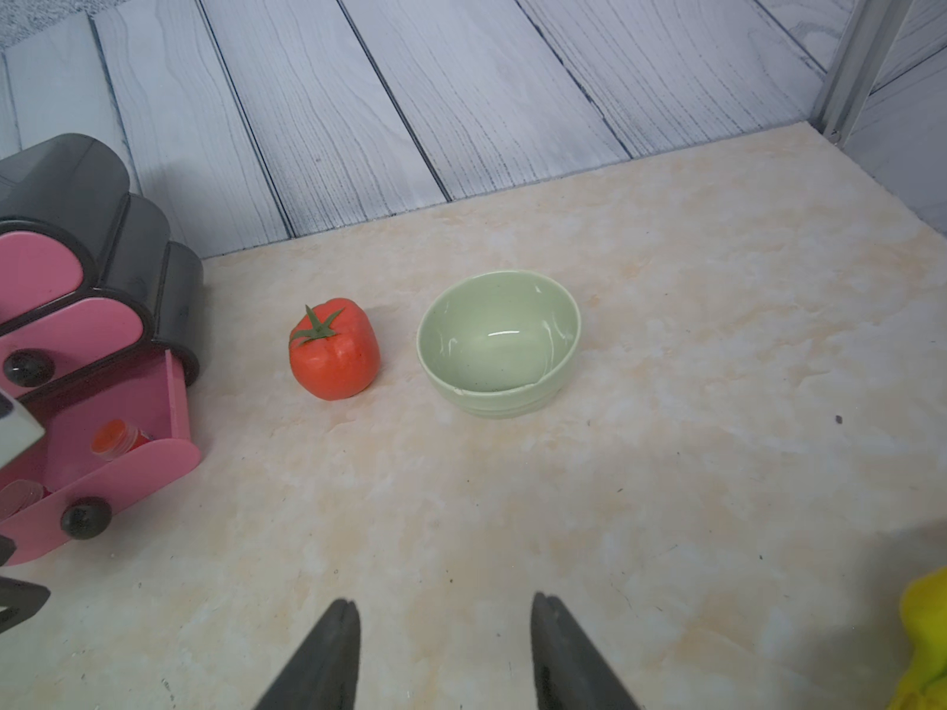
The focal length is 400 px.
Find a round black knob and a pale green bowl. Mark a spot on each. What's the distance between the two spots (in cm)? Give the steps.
Round black knob: pixel (84, 519), depth ≈ 30.5 cm
Pale green bowl: pixel (499, 331), depth ≈ 32.4 cm
Difference across the image ≈ 34.8 cm
Depth difference = 32.4 - 30.5 = 1.9 cm
Straight-line distance = sqrt(difference across the image^2 + depth difference^2) = sqrt(34.8^2 + 1.9^2) = 34.9 cm
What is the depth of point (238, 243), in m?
0.58
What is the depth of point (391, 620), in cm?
24.2
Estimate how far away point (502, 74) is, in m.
0.42
